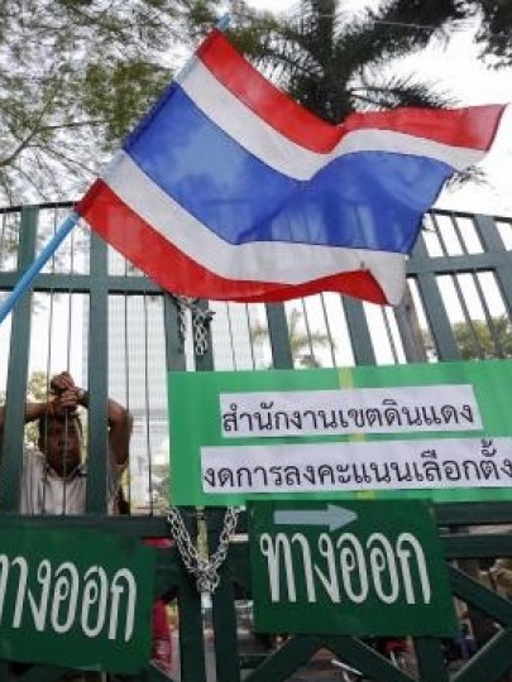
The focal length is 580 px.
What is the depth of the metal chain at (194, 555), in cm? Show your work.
Opposite edges: (170, 508), (212, 594)
Real size ≈ 38.2 cm
Apparent size = sqrt((212 - 170)^2 + (594 - 508)^2) = 96 px
Distance from the camera = focal length * real size / apparent size = 580 * 38.2 / 96 = 230.8 cm
